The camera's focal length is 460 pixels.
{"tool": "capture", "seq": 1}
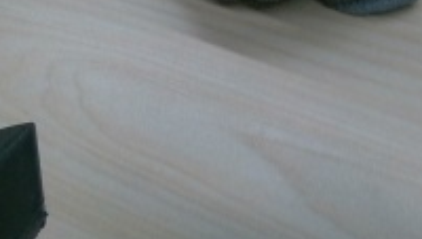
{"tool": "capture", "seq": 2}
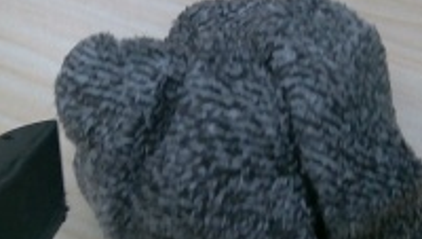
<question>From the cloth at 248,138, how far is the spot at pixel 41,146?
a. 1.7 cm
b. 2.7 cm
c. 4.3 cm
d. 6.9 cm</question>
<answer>c. 4.3 cm</answer>
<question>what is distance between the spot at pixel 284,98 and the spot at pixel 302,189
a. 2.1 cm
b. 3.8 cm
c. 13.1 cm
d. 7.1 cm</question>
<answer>a. 2.1 cm</answer>
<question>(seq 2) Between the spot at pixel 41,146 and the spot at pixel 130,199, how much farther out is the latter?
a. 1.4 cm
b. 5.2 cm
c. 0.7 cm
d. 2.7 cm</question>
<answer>d. 2.7 cm</answer>
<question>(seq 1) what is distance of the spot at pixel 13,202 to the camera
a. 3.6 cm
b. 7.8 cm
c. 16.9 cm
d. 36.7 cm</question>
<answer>b. 7.8 cm</answer>
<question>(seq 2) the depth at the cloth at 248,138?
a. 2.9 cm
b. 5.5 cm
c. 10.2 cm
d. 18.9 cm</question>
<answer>c. 10.2 cm</answer>
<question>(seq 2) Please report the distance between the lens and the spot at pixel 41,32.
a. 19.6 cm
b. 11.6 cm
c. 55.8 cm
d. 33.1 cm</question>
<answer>a. 19.6 cm</answer>
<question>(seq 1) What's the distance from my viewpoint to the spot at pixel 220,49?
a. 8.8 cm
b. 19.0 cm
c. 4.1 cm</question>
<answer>b. 19.0 cm</answer>
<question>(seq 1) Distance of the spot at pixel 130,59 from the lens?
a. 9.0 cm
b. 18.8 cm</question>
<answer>b. 18.8 cm</answer>
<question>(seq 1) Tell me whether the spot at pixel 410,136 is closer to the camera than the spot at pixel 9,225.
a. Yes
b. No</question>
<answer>b. No</answer>
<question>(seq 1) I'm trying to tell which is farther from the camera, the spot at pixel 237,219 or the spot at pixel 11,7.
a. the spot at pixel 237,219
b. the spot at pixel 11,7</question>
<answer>b. the spot at pixel 11,7</answer>
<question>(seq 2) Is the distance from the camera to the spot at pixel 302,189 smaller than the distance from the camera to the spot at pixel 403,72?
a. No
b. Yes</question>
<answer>b. Yes</answer>
